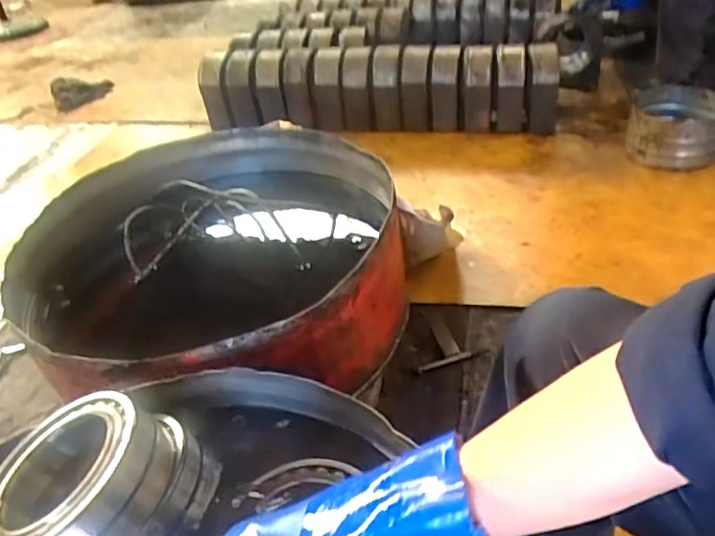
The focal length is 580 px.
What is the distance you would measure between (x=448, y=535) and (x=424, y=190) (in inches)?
48.31

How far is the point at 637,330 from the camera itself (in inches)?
12.78

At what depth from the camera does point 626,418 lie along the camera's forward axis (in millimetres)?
339

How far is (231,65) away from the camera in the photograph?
2.166m

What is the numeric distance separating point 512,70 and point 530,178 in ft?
1.204

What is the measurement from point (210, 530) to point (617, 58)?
1804 mm

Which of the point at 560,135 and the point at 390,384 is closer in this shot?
the point at 390,384

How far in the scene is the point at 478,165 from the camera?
1.544 metres

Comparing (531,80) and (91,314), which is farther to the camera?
(531,80)

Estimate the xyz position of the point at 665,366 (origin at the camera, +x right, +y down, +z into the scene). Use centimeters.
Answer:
(16.1, 5.2, 29.7)

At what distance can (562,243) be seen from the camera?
49.13 inches

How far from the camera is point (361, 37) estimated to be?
2.297 m

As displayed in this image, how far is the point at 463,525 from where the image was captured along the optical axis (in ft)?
1.127

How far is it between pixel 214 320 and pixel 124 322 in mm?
140

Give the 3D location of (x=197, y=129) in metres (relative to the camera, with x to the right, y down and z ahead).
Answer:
(-0.608, -0.527, 2.256)

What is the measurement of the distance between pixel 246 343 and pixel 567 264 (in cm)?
78.3

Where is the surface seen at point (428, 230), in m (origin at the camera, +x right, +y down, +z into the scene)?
(0.129, -0.068, 1.052)

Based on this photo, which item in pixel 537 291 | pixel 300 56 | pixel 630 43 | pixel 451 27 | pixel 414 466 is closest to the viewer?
pixel 414 466

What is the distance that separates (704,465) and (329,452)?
1.488 feet

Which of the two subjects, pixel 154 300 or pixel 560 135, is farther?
pixel 560 135

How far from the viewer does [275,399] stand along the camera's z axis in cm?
65.4

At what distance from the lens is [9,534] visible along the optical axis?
0.513m

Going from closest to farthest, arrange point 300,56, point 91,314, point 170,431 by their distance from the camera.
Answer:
point 170,431, point 91,314, point 300,56
